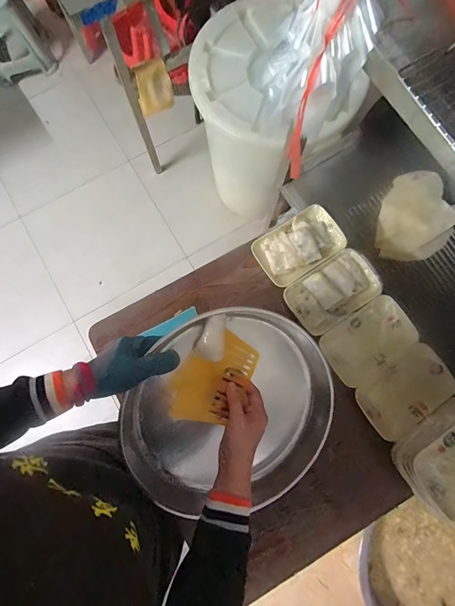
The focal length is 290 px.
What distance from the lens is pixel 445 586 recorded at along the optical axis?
1.986ft

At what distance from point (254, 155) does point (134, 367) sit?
80.1 centimetres

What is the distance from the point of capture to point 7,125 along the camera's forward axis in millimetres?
1390

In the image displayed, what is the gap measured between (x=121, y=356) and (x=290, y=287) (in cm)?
35.9

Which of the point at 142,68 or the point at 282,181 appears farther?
the point at 142,68

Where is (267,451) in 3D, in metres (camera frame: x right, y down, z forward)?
(0.076, 0.280, 0.546)

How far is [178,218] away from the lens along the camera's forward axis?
153.0cm

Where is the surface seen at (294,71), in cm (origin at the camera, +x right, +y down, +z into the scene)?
(10.3, -35.9, 44.9)

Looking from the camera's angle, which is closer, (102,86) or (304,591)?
(304,591)

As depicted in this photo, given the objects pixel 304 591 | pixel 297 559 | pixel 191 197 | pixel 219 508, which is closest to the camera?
pixel 219 508

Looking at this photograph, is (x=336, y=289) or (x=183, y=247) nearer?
(x=336, y=289)

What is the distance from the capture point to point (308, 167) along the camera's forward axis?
850 millimetres

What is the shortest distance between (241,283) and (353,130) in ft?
2.04

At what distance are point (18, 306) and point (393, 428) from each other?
1.98m

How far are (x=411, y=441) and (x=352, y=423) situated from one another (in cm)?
9.9

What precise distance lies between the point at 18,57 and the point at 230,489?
2.11m

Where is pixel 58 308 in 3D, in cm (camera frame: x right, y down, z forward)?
(-103.3, 3.3, 177.4)

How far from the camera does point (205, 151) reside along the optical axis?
4.488 ft

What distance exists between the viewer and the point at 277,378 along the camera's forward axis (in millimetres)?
634

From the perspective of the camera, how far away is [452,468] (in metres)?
0.49

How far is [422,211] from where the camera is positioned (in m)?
0.74

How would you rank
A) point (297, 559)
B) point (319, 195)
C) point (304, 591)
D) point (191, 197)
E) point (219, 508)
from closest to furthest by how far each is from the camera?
point (219, 508) → point (297, 559) → point (304, 591) → point (319, 195) → point (191, 197)

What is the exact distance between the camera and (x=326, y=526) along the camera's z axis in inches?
21.52
